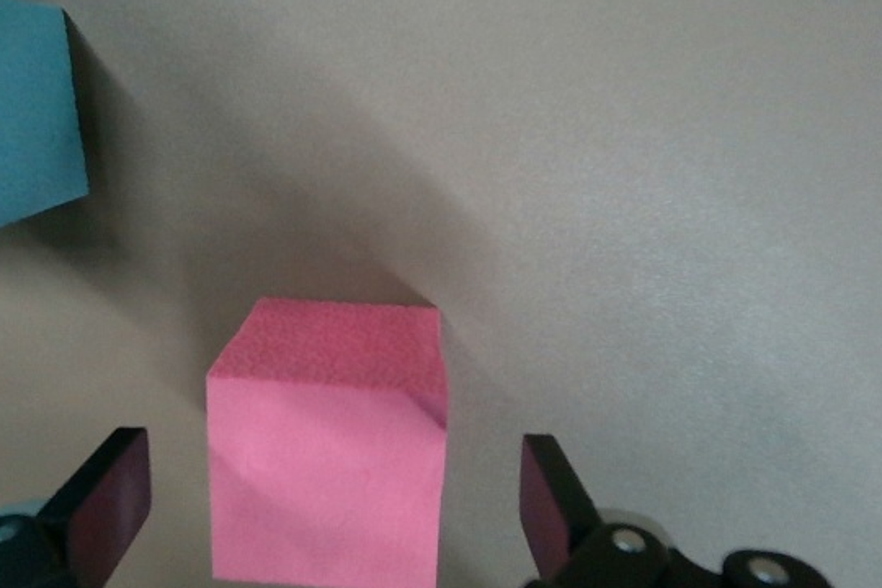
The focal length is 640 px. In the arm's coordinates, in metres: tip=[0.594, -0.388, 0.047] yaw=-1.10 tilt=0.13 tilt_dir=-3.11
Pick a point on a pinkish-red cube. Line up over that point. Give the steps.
Pinkish-red cube: at (327, 443)
Going straight down, the gripper lands at: (336, 466)
Offset right in the picture: about 0.000 m
Offset up in the picture: about 0.011 m
Picture right, in the arm's axes = (cos(yaw), sin(yaw)) = (cos(-1.10), sin(-1.10)) = (0.454, -0.891)
Picture up, in the arm's axes = (-sin(yaw), cos(yaw)) = (0.891, 0.454)
Move = offset right * picture right + offset up * picture up = 0.000 * (0.454, -0.891) + 0.011 * (0.891, 0.454) = (0.010, 0.005) m
New position = tip + move = (0.594, -0.388) + (0.010, 0.005) = (0.604, -0.383) m
Distance to move = sqrt(0.010^2 + 0.005^2) = 0.011 m
Lined up before the move (within 0.02 m)? 0.011 < 0.02, so yes
